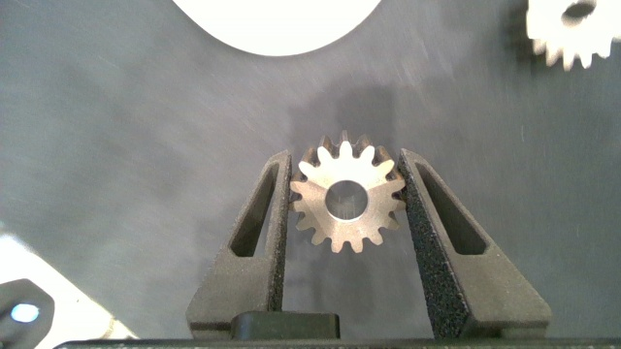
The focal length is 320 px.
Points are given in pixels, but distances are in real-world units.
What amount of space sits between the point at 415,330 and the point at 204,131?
18.2cm

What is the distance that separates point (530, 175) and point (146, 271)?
249mm

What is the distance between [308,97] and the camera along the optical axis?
0.178 m

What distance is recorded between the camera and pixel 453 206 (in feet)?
0.298

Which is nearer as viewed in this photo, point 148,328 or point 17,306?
point 148,328

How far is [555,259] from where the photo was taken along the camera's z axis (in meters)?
0.181

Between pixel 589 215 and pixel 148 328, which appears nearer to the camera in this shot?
pixel 589 215

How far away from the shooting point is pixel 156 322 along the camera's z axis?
22.5 centimetres

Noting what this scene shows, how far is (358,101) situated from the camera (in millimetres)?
175

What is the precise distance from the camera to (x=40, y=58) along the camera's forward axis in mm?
192

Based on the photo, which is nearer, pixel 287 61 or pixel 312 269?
pixel 287 61

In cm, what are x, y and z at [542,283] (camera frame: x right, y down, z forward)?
(13.5, 6.4, 18.4)

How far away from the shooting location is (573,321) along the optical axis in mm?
187

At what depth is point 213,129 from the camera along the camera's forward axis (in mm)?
189

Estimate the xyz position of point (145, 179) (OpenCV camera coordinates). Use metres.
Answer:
(-0.109, 0.003, 0.202)

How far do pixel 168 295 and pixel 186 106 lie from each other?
0.433ft

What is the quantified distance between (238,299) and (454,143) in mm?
149

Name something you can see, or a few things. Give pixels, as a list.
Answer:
- planetary gear (346,202)
